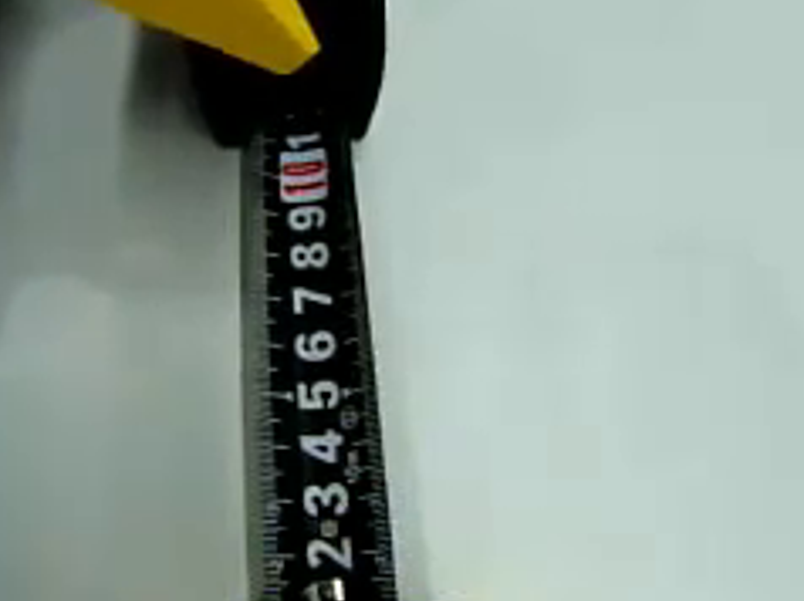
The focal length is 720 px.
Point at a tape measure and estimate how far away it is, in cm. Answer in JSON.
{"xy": [325, 579], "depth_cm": 10.8}
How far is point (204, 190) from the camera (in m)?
0.173
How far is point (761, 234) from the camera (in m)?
0.161
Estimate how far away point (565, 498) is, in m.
0.136
